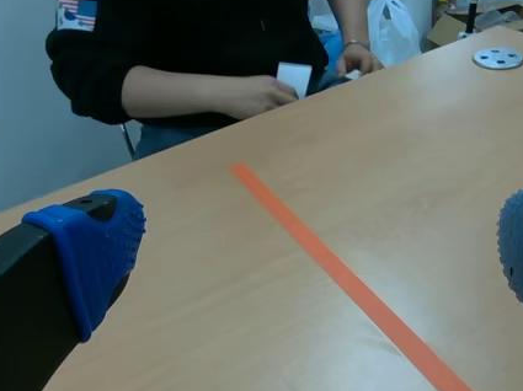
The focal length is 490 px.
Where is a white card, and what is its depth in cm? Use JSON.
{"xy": [297, 74], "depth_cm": 85.7}
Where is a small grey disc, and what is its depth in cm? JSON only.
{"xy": [496, 58], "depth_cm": 77.6}
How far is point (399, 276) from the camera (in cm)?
44.0
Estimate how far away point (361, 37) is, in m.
1.06
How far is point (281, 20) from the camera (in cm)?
91.8
